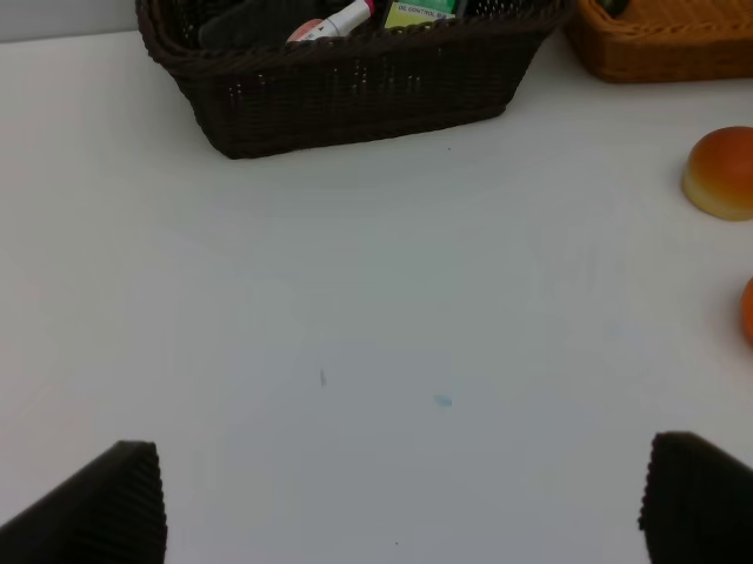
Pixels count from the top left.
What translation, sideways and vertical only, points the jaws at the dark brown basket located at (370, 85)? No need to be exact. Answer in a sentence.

Correction is 1 centimetre to the left and 1 centimetre up.

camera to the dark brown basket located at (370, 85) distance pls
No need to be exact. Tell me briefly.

Depth: 50 centimetres.

